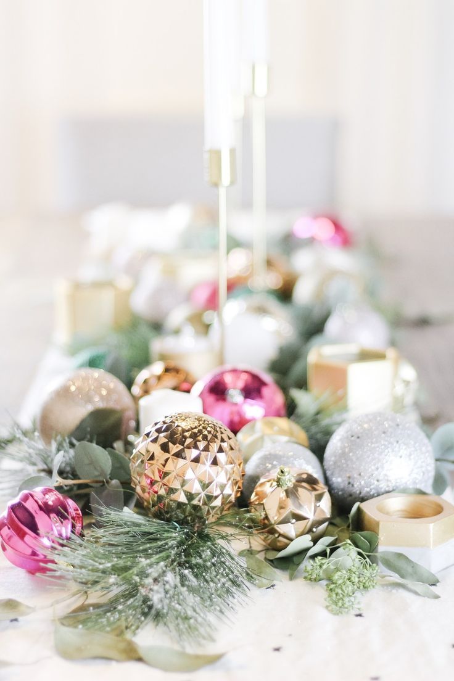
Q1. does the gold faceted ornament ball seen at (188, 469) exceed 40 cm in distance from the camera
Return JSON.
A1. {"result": true}

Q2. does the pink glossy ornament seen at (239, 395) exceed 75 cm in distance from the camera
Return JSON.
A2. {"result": true}

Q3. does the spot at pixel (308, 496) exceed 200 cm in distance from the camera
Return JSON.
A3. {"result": false}

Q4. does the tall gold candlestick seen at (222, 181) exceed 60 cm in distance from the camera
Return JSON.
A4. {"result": true}

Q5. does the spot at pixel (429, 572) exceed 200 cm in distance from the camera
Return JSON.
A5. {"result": false}

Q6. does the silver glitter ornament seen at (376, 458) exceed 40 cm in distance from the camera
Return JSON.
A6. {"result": true}

